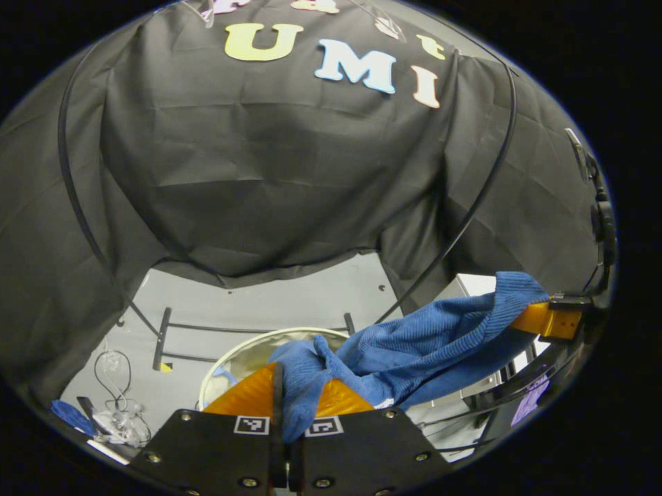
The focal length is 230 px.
<question>is the camera less than 30 inches away from point <254, 287>
Return a boolean.</question>
<answer>false</answer>
<question>If you stretched a string from point <412, 217> straight to point <321, 287>, how long would it be?</question>
<answer>They're about 27.9 inches apart.</answer>
<question>Ranking point <321, 287> and point <341, 186> by distance from the camera, which comes out farther?</question>
<answer>That would be point <321, 287>.</answer>
<question>How far back from the lens is point <152, 263>?</question>
<answer>35.0 inches from the camera.</answer>
<question>Need the closer of point <183, 220> and point <412, 217> to the camera.</question>
<answer>That's point <183, 220>.</answer>
<question>Say the depth of point <242, 214>.</question>
<answer>35.4 inches.</answer>
